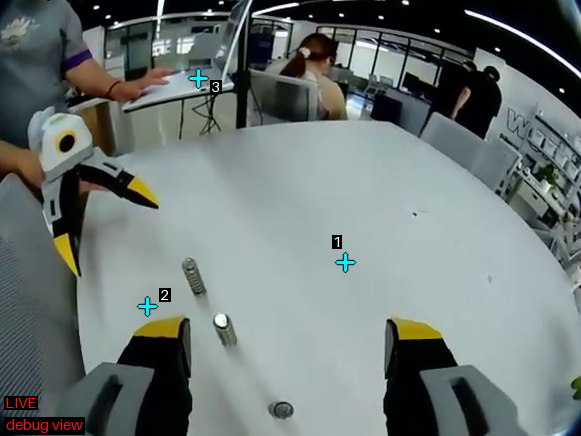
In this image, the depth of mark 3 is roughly 51 centimetres.
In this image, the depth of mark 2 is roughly 21 centimetres.
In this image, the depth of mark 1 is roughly 31 centimetres.
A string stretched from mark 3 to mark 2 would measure 59 centimetres.
